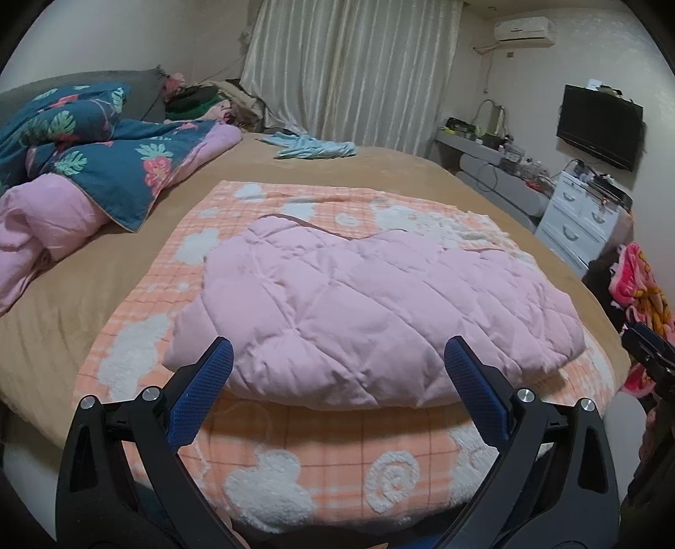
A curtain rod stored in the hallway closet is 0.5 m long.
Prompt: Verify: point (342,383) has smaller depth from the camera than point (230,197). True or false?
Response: True

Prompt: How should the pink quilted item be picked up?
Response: Pinch the fabric gently and lift slowly

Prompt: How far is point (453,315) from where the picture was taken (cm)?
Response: 26

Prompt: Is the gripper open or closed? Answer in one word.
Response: Open

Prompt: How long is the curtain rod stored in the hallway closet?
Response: 0.5 m

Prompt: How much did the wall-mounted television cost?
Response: The photo doesn't show what the television cost.

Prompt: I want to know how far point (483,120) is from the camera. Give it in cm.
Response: 233

